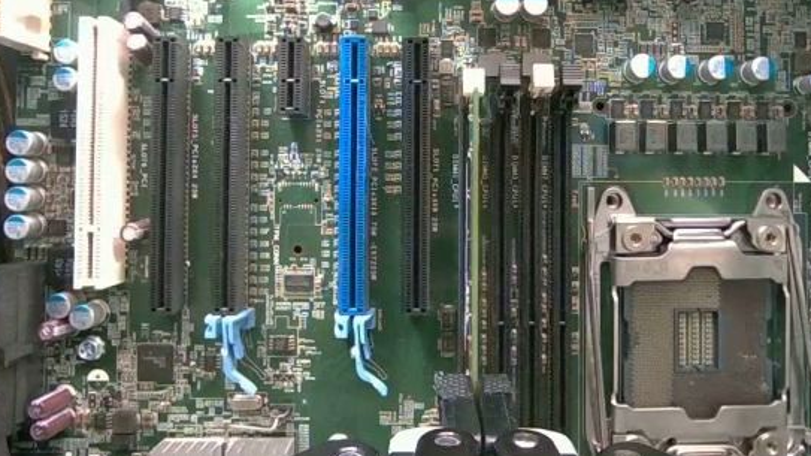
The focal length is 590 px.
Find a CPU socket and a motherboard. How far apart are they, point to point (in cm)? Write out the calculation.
CPU socket: at (704, 383), depth ≈ 19.9 cm
Motherboard: at (354, 165), depth ≈ 19.4 cm
Offset in the image plane ≈ 13.9 cm
Depth offset = 19.9 - 19.4 = 0.5 cm
Distance = √(offset in the image plane² + depth offset²) = √(13.9² + 0.5²) = 13.9 cm
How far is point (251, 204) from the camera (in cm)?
20.0
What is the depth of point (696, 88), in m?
0.205
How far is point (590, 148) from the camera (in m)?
0.203
